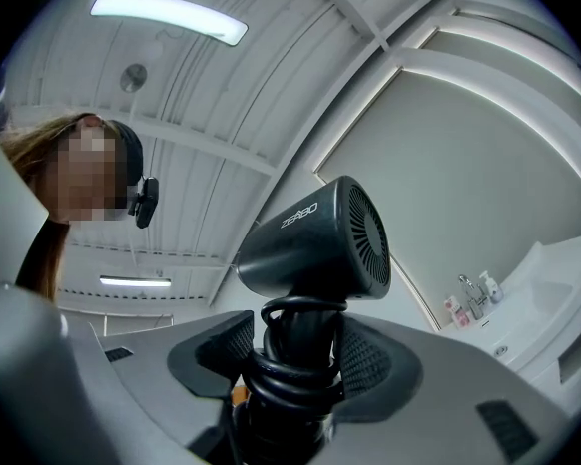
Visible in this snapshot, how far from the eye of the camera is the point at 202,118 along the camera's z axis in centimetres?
122.7

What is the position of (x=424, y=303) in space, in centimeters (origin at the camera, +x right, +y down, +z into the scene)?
(92.8, 49.0, 77.5)

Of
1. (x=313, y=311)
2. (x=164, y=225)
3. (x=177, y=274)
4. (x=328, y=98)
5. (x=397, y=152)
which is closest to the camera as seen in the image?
(x=313, y=311)

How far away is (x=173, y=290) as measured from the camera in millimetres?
3129

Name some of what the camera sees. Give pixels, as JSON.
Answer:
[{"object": "black hair dryer", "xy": [318, 241]}]

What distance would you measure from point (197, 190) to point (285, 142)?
50.91 inches

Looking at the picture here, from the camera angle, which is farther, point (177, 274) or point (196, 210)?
point (177, 274)

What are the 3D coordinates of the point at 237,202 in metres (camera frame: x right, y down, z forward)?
(-0.798, -0.457, 2.168)

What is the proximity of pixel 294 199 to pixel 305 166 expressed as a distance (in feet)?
1.42

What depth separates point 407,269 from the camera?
946 mm

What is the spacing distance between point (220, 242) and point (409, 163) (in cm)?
293.0

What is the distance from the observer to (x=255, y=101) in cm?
130.7

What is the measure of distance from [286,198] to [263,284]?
1.90m

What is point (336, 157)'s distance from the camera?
63.41 inches

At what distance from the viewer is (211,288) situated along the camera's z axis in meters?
3.69

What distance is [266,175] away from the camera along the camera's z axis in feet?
6.47

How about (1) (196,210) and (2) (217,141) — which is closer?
(2) (217,141)

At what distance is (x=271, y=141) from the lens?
67.42 inches
